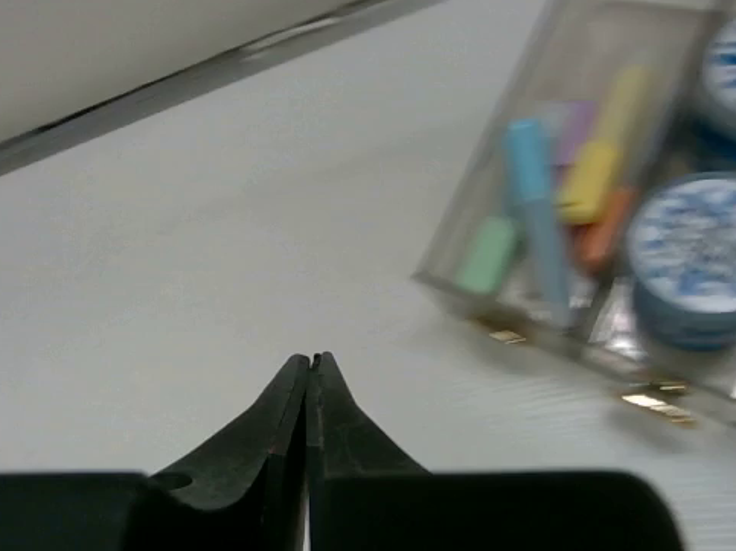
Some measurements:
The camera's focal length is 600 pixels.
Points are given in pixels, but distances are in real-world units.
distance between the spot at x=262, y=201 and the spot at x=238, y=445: 363 millimeters
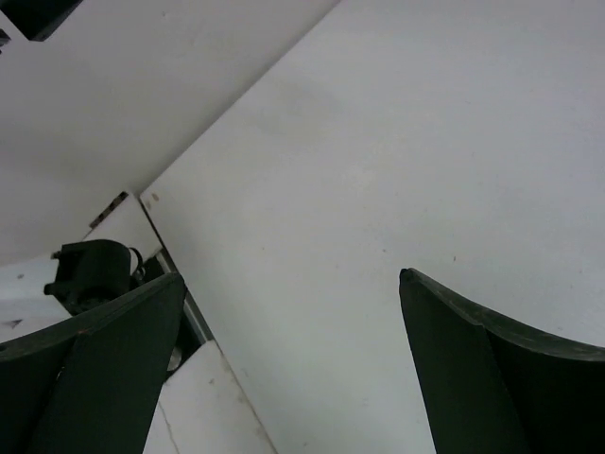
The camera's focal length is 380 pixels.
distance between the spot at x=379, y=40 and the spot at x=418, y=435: 564 millimeters
